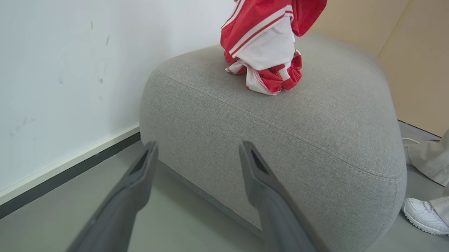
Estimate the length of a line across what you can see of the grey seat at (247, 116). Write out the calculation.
Real size ≈ 50.5 cm
Edge pixels: (148, 80), (406, 175)
Size in the image = √((406 − 148)² + (175 − 80)²) = 275 px
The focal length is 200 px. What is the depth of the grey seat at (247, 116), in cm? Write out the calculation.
Depth = focal length × real size / size in the image = 200 × 50.5 / 275 = 36.7 cm
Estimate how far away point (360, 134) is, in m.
0.329
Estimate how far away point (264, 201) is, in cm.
9.1
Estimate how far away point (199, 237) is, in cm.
49.5
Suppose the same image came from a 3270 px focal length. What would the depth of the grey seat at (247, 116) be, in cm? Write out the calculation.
Depth = focal length × real size / size in the image = 3270 × 50.5 / 275 = 600.5 cm
